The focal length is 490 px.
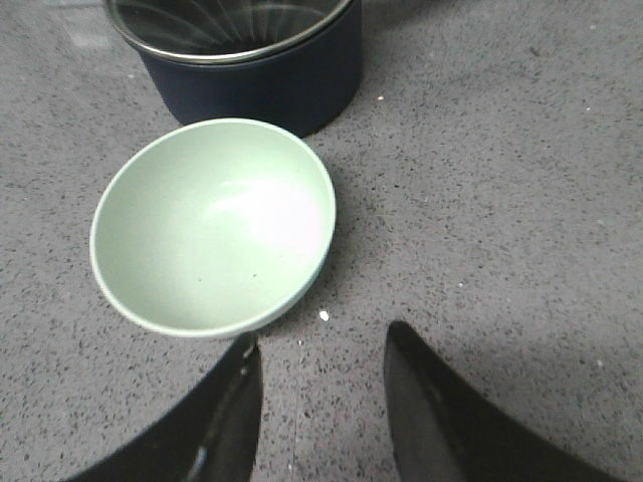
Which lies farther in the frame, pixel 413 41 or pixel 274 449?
pixel 413 41

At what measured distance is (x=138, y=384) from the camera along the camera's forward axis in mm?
287

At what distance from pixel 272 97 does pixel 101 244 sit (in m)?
0.136

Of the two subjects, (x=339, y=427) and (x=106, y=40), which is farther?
(x=106, y=40)

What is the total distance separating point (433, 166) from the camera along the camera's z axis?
340 millimetres

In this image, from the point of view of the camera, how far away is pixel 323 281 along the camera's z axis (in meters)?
0.308

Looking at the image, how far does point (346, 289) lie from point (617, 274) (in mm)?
159

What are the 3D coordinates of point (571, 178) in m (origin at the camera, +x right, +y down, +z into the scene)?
(0.165, -0.033, 0.326)

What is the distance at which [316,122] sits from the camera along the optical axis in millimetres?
354

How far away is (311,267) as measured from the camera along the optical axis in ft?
0.820

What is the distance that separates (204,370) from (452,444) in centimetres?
24.2

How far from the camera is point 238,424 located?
0.084 metres

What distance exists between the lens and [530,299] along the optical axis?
289 millimetres

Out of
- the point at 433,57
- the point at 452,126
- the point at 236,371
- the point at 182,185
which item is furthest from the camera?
the point at 433,57

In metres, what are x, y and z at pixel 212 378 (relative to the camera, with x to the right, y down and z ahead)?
(-0.019, 0.027, 0.090)

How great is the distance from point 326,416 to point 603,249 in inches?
7.56

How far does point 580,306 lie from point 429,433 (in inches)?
9.78

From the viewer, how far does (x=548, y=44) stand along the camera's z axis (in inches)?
15.14

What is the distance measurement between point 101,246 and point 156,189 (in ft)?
0.177

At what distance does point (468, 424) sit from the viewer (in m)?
0.073

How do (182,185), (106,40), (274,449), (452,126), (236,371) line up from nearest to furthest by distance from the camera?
(236,371), (274,449), (182,185), (452,126), (106,40)

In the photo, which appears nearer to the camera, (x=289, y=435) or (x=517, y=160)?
(x=289, y=435)

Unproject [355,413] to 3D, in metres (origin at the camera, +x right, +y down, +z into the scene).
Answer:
(0.020, 0.099, 0.268)
